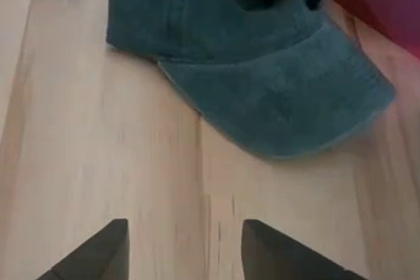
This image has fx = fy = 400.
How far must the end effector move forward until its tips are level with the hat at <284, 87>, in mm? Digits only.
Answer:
181
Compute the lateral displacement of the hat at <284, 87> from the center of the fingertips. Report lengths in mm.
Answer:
80 right
